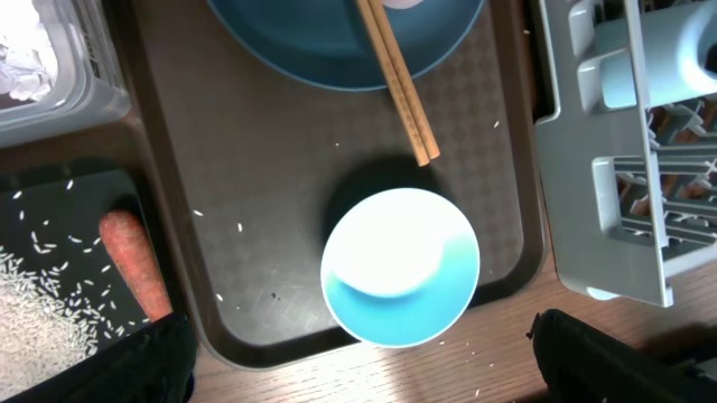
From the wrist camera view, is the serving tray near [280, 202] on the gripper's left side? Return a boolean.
true
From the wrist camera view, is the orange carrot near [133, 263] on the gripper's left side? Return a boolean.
true
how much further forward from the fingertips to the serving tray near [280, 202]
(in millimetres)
about 188 mm
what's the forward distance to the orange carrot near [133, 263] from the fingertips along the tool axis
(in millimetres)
about 135 mm
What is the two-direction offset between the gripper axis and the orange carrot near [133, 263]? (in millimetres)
left by 157 mm; down by 76 mm
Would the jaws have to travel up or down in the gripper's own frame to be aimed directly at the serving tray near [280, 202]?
down
